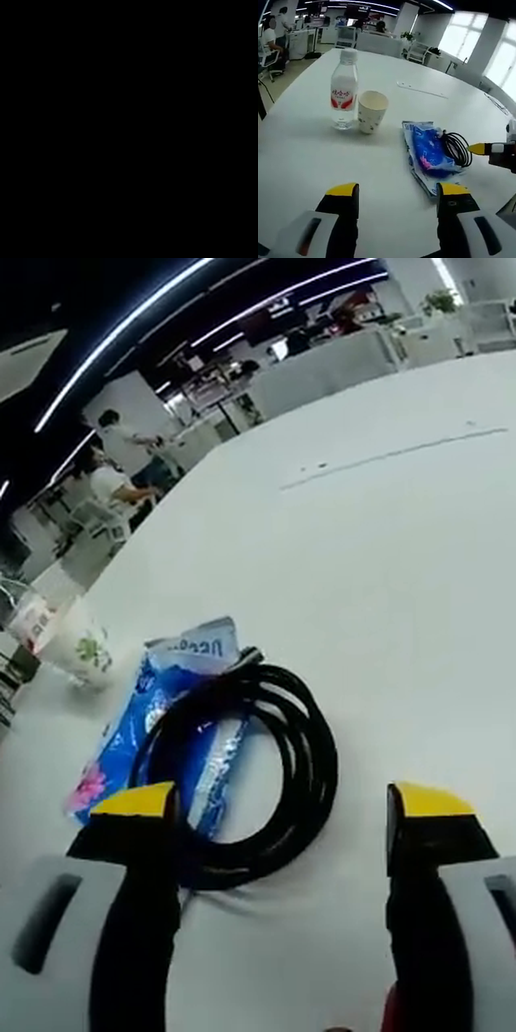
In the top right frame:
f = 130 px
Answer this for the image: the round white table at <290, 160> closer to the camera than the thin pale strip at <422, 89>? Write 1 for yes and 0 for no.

1

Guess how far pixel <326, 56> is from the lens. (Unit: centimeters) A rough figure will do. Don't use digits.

sixty-five centimetres

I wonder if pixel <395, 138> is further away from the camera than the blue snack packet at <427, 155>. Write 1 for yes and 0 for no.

1

